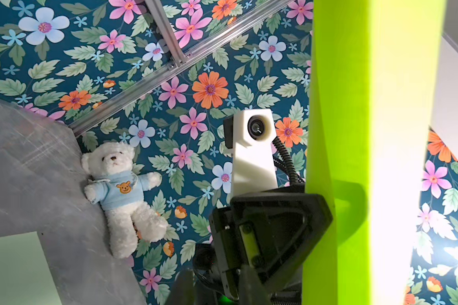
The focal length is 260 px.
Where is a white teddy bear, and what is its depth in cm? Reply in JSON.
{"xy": [117, 187], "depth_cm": 73.6}
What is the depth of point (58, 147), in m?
0.702
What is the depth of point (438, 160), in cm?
75.9
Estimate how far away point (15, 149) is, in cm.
55.0
